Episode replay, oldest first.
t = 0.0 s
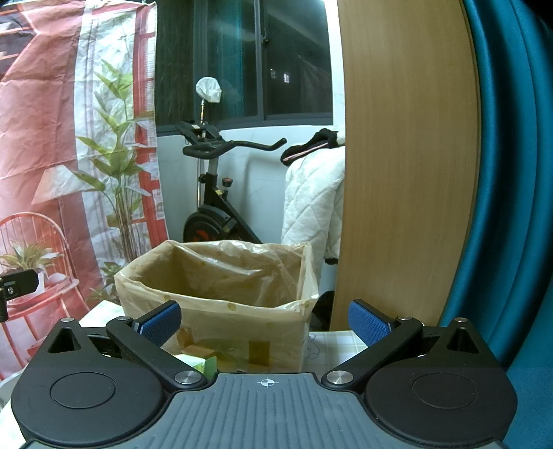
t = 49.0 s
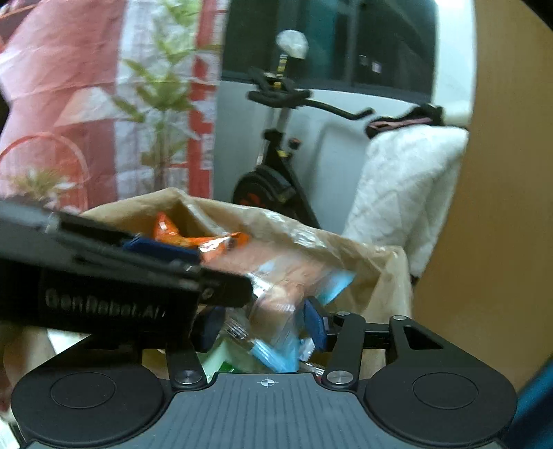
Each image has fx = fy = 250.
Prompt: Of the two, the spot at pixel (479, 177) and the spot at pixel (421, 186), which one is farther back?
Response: spot at pixel (421, 186)

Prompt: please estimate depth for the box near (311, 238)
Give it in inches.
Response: 10.6

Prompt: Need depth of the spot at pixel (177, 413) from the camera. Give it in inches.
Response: 1.7

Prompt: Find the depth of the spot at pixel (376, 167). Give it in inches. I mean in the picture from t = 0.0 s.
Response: 21.3

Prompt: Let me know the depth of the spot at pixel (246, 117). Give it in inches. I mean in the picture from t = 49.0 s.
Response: 55.8

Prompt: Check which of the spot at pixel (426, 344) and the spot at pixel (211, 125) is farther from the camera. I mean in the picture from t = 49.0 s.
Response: spot at pixel (211, 125)

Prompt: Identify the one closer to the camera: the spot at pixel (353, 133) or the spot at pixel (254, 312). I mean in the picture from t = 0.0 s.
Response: spot at pixel (254, 312)

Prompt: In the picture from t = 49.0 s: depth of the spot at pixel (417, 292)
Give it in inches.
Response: 15.9

